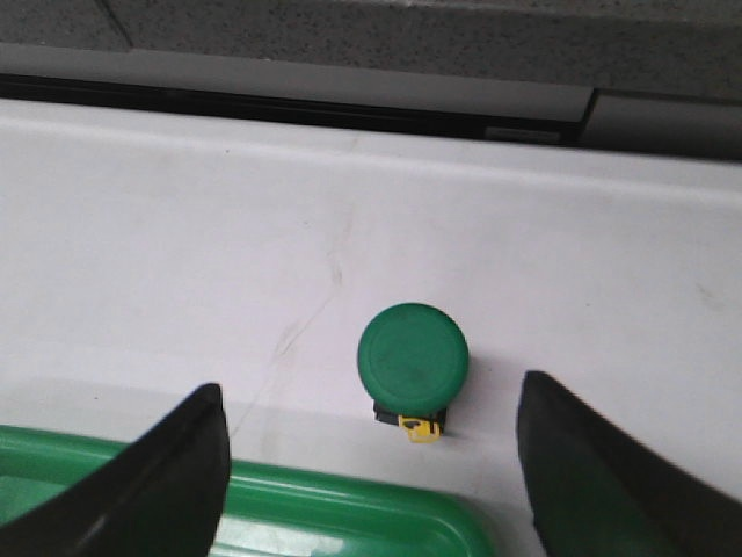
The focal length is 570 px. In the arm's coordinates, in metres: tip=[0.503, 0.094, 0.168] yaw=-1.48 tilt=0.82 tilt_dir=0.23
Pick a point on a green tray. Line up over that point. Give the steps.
Green tray: pixel (282, 511)
Spot straight below the gripper: (429, 481)
Gap right in the image ≈ -0.058 m
Gap up in the image ≈ -0.010 m
Image right, in the arm's axes = (cos(yaw), sin(yaw)) = (cos(-1.48), sin(-1.48)) = (0.091, -0.996)
Image up, in the arm's axes = (-sin(yaw), cos(yaw)) = (0.996, 0.091)
Move = gap right × image right + gap up × image up = -0.058 × (0.091, -0.996) + (-0.010) × (0.996, 0.091) = (-0.015, 0.057) m
Goal = tip + move = (0.503, 0.094) + (-0.015, 0.057) = (0.488, 0.151) m
Distance to move = √((-0.015)² + 0.057²) = 0.059 m
Lined up before the move (within 0.02 m)? 0.059 ≥ 0.02, so no
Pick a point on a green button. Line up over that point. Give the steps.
Green button: pixel (413, 353)
Spot straight below the gripper: (429, 481)
Gap right in the image ≈ 0.003 m
Gap up in the image ≈ 0.032 m
Image right, in the arm's axes = (cos(yaw), sin(yaw)) = (cos(-1.48), sin(-1.48)) = (0.091, -0.996)
Image up, in the arm's axes = (-sin(yaw), cos(yaw)) = (0.996, 0.091)
Move = gap right × image right + gap up × image up = 0.003 × (0.091, -0.996) + 0.032 × (0.996, 0.091) = (0.032, 0.000) m
Goal = tip + move = (0.503, 0.094) + (0.032, 0.000) = (0.535, 0.094) m
Distance to move = √(0.032² + 0.000²) = 0.032 m
Lined up before the move (within 0.02 m)? 0.032 ≥ 0.02, so no
